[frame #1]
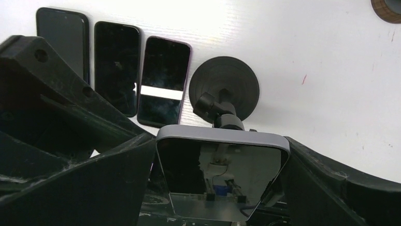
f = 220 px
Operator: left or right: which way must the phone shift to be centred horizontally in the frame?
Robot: Right.
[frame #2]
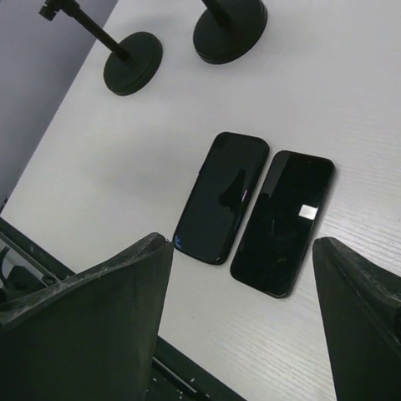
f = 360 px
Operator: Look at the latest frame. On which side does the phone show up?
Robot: Right.
